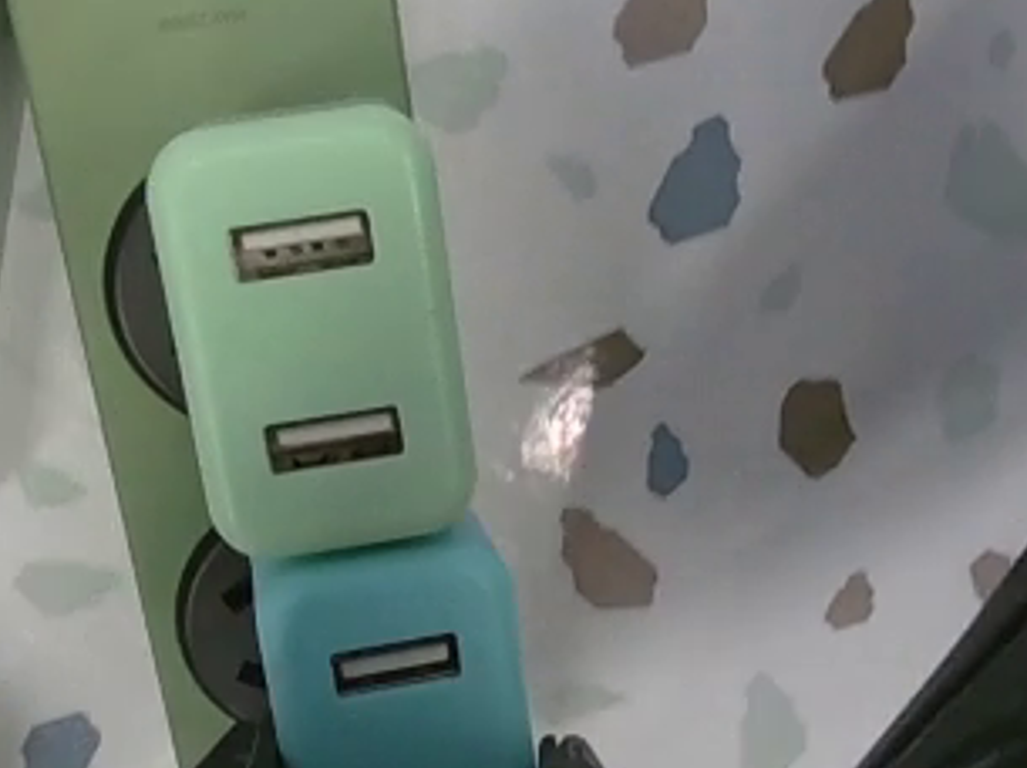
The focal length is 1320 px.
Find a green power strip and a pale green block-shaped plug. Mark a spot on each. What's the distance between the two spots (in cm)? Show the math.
Green power strip: at (176, 1), depth ≈ 14.9 cm
Pale green block-shaped plug: at (304, 250), depth ≈ 11.7 cm
Offset in the image plane ≈ 4.0 cm
Depth offset = 14.9 - 11.7 = 3.2 cm
Distance = √(offset in the image plane² + depth offset²) = √(4.0² + 3.2²) = 5.1 cm
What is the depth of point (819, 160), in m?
0.19
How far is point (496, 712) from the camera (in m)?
0.13
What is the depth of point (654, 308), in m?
0.20
